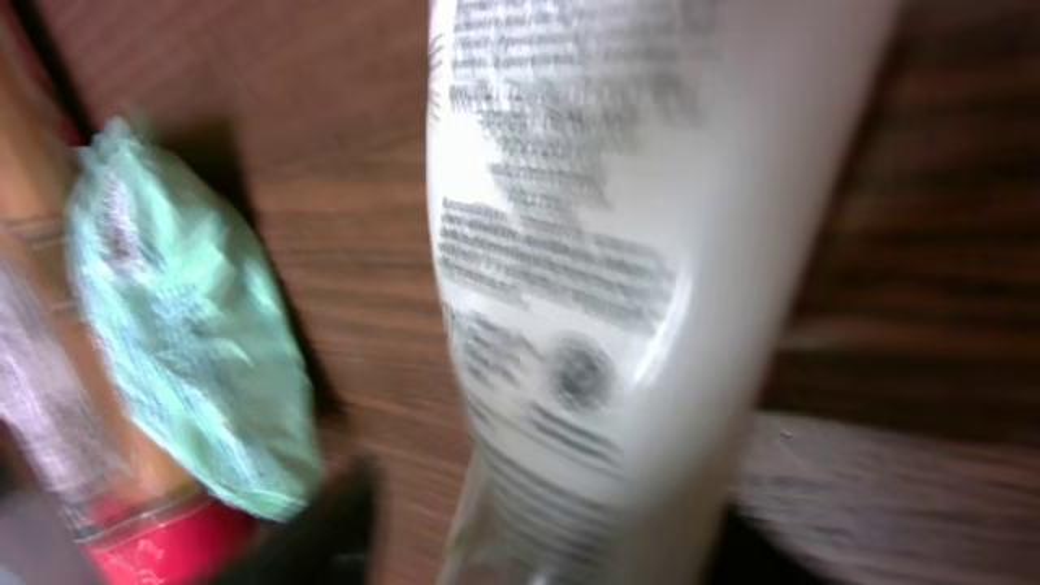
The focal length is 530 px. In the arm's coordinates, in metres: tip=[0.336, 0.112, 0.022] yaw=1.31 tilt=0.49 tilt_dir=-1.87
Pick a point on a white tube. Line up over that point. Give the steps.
White tube: pixel (644, 119)
Going straight down, the gripper lands at: (581, 392)
Error right in the image ≈ 0.015 m
Error up in the image ≈ 0.063 m
Image right, in the arm's axes = (cos(yaw), sin(yaw)) = (cos(1.31), sin(1.31)) = (0.258, 0.966)
Image up, in the arm's axes = (-sin(yaw), cos(yaw)) = (-0.966, 0.258)
Move = error right · image right + error up · image up = 0.015 · (0.258, 0.966) + 0.063 · (-0.966, 0.258) = (-0.057, 0.031) m
Goal = tip + move = (0.336, 0.112) + (-0.057, 0.031) = (0.279, 0.143) m
Distance to move = √((-0.057)² + 0.031²) = 0.065 m
Lined up already (within 0.02 m)? 0.065 ≥ 0.02, so no
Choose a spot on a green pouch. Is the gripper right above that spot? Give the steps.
Green pouch: pixel (168, 260)
Going straight down, the gripper lands at: (581, 392)
Error right in the image ≈ -0.116 m
Error up in the image ≈ 0.019 m
Image right, in the arm's axes = (cos(yaw), sin(yaw)) = (cos(1.31), sin(1.31)) = (0.258, 0.966)
Image up, in the arm's axes = (-sin(yaw), cos(yaw)) = (-0.966, 0.258)
Move = error right · image right + error up · image up = -0.116 · (0.258, 0.966) + 0.019 · (-0.966, 0.258) = (-0.048, -0.107) m
Goal = tip + move = (0.336, 0.112) + (-0.048, -0.107) = (0.288, 0.005) m
Distance to move = √((-0.048)² + (-0.107)²) = 0.117 m
Lined up (within 0.02 m)? 0.117 ≥ 0.02, so no
